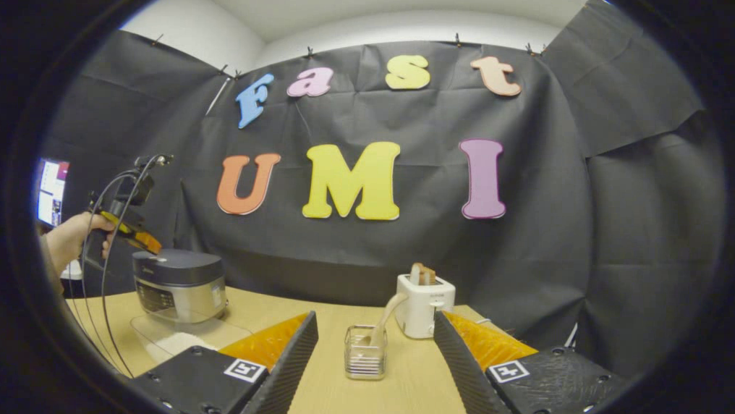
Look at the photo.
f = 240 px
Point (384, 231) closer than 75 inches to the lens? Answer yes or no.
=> Yes.
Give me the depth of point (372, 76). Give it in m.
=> Approximately 0.934 meters.
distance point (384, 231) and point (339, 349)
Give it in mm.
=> Approximately 465 millimeters.
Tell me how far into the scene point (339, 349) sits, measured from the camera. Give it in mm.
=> Approximately 454 millimeters.
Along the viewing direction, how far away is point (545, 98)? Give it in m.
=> Approximately 0.705 meters.
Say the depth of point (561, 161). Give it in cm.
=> Approximately 67.1 centimeters.
